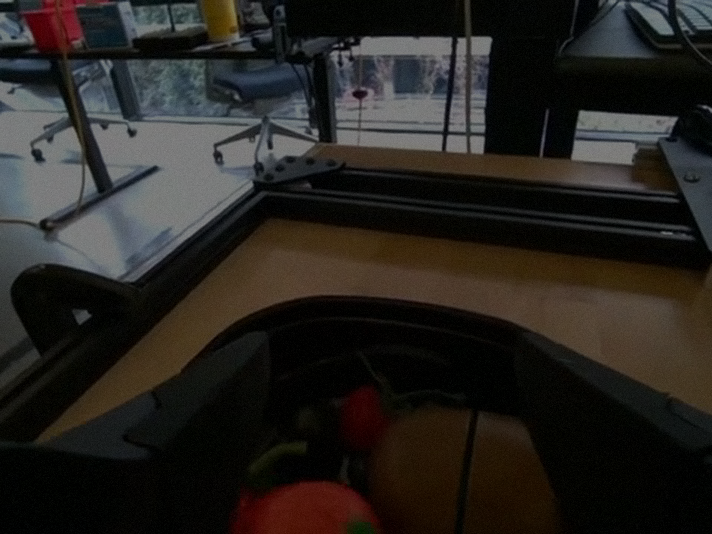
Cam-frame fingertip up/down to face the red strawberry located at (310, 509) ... down
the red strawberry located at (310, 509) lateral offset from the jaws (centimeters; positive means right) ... -2
